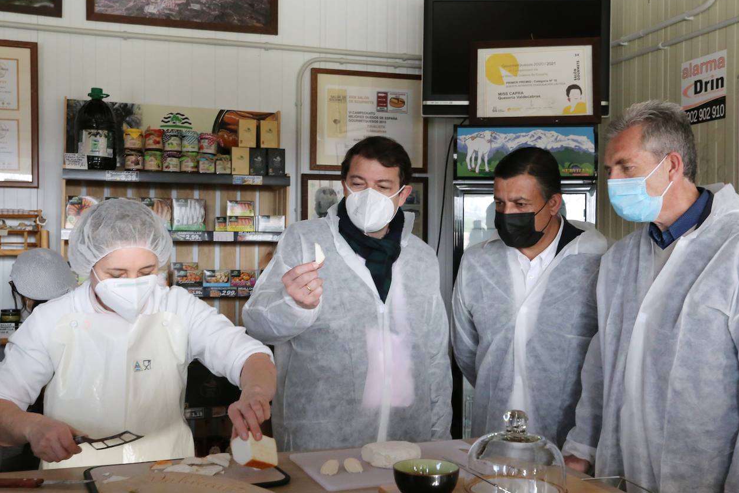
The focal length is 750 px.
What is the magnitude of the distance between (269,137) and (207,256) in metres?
0.81

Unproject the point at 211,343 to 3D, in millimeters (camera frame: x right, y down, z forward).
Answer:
(-440, 270, 2111)

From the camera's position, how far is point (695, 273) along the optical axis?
199 cm

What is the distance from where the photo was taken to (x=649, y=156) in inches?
83.2

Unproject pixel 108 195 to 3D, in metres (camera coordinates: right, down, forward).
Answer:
(-1.48, -0.29, 4.29)

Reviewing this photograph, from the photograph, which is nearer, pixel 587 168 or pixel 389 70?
pixel 587 168

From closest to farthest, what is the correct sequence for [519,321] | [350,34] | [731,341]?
1. [731,341]
2. [519,321]
3. [350,34]

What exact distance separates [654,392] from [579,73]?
2399 millimetres

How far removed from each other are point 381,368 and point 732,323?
3.60 ft

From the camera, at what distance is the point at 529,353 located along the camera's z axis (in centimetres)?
256

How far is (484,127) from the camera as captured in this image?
163 inches

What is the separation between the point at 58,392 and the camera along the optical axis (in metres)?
2.02

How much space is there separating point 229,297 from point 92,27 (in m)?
1.72

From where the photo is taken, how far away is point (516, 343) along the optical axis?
258 cm

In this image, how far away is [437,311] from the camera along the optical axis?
2669 mm

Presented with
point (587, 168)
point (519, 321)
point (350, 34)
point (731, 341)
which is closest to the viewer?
point (731, 341)

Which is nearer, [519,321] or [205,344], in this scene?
[205,344]

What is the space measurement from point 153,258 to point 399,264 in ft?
2.88

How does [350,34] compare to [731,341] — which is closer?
[731,341]

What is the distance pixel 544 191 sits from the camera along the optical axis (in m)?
2.64

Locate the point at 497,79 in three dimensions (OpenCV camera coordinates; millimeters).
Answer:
(698, -913, 4115)

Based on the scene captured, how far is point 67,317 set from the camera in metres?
2.03

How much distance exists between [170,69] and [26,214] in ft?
3.78
